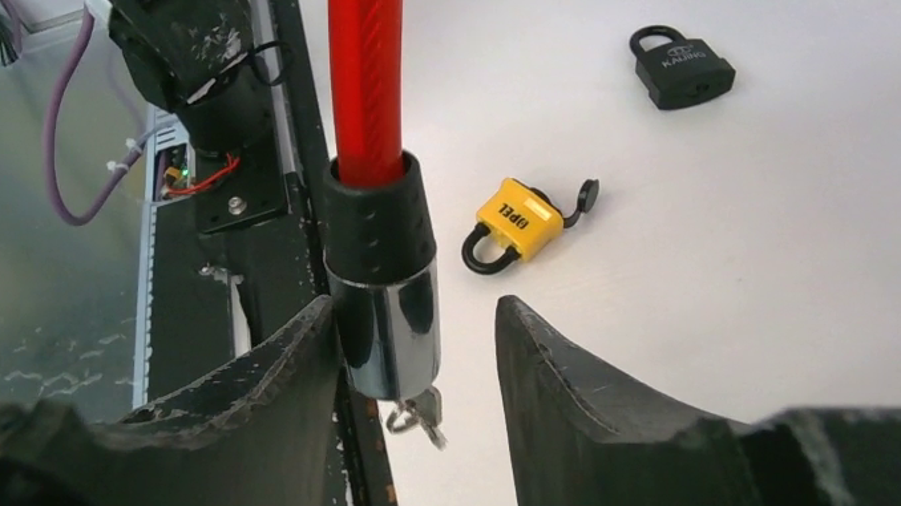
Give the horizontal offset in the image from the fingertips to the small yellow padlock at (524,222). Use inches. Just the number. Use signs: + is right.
+2.7
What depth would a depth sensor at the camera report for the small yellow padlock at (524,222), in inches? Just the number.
14.3
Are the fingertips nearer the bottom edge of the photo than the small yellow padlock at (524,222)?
yes
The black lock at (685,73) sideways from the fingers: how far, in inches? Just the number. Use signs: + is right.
+7.6
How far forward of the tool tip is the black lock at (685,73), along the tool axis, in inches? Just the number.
10.7
